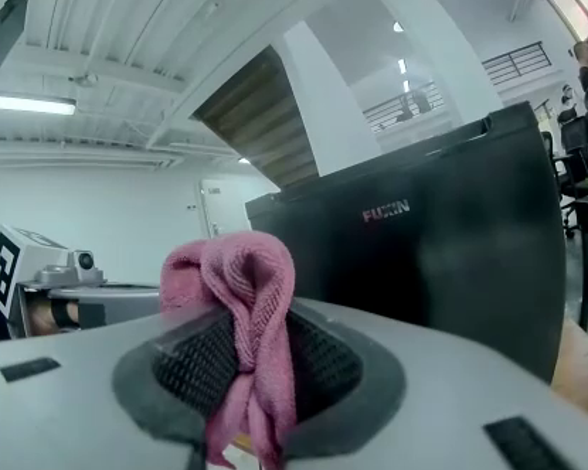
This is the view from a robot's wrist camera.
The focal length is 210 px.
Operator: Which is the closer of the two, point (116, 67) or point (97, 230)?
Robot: point (116, 67)
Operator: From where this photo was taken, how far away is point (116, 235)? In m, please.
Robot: 2.37
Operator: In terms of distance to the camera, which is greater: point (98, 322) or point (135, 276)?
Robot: point (135, 276)
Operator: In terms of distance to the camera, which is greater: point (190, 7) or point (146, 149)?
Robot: point (146, 149)
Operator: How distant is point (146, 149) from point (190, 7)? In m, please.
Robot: 2.10
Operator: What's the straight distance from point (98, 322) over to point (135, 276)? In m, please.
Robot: 3.23
